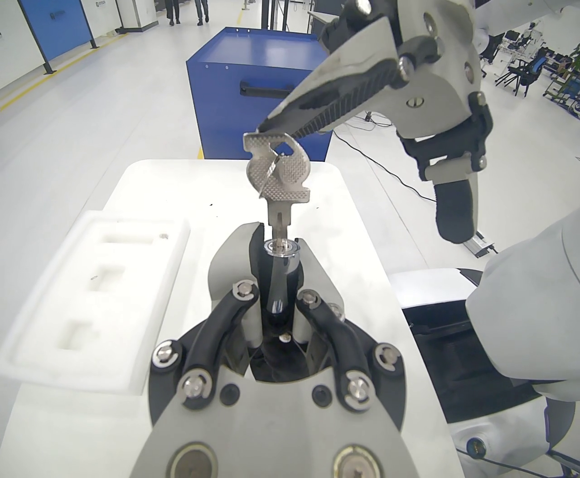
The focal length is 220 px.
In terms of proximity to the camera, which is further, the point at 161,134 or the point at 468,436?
the point at 161,134

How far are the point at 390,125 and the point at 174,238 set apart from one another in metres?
2.736

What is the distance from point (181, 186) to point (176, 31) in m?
6.212

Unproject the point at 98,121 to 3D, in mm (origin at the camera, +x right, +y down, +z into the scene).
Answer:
(-1655, -1124, 1890)

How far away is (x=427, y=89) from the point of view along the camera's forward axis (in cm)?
10.0

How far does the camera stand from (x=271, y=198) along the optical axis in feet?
0.308

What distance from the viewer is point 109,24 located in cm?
385.1

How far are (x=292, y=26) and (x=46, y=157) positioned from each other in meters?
4.563

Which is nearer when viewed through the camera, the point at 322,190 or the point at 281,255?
the point at 281,255

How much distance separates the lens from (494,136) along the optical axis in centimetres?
247.1

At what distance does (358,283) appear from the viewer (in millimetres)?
410

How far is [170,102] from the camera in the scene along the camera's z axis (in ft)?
7.241

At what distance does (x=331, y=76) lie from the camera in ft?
0.260

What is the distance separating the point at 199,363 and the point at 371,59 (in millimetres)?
120

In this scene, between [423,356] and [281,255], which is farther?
[423,356]

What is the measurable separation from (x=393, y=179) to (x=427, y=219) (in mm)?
442

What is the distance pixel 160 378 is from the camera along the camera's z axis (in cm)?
6.4

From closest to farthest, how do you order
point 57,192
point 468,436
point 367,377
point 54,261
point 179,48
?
1. point 367,377
2. point 54,261
3. point 468,436
4. point 57,192
5. point 179,48

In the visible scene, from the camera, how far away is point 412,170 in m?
1.807

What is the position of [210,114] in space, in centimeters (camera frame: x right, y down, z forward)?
(-18.9, -36.4, 60.3)

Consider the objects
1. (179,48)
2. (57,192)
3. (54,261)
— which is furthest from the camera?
(179,48)

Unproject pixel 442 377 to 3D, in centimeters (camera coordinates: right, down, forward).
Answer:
(48.8, 39.9, 60.4)

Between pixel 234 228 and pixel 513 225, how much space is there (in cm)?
213.7
